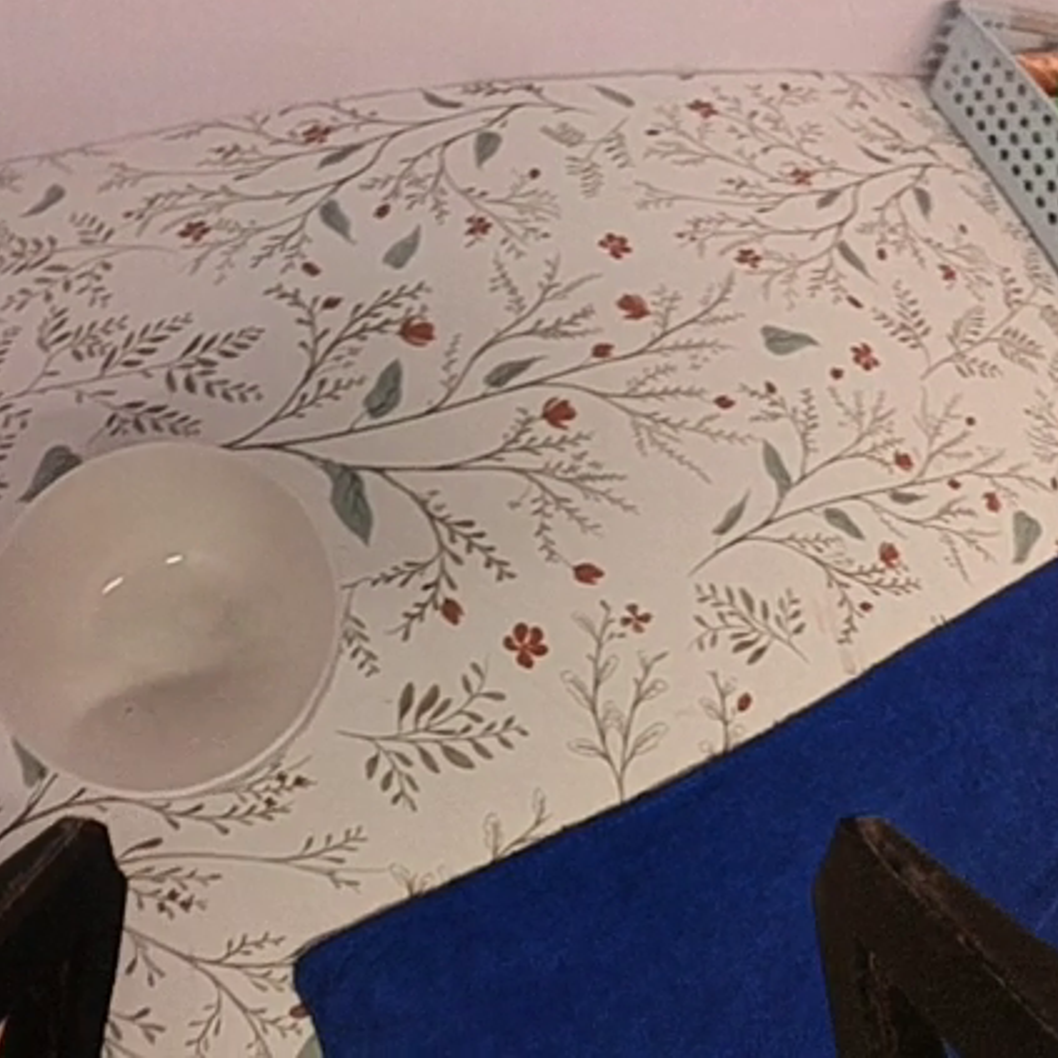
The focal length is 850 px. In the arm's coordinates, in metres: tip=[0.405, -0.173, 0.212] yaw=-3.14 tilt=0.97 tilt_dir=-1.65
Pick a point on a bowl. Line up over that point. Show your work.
Bowl: pixel (163, 609)
Spot straight below the gripper: (405, 886)
Offset right in the image ≈ -0.093 m
Offset up in the image ≈ 0.096 m
Image right, in the arm's axes = (cos(yaw), sin(yaw)) = (cos(-3.14), sin(-3.14)) = (-1.000, -0.002)
Image up, in the arm's axes = (-sin(yaw), cos(yaw)) = (0.002, -1.000)
Move = offset right × image right + offset up × image up = -0.093 × (-1.000, -0.002) + 0.096 × (0.002, -1.000) = (0.093, -0.096) m
Goal = tip + move = (0.405, -0.173) + (0.093, -0.096) = (0.498, -0.269) m
Length of the move = √(0.093² + (-0.096)²) = 0.134 m
Lined up before the move (within 0.02 m)? 0.134 ≥ 0.02, so no
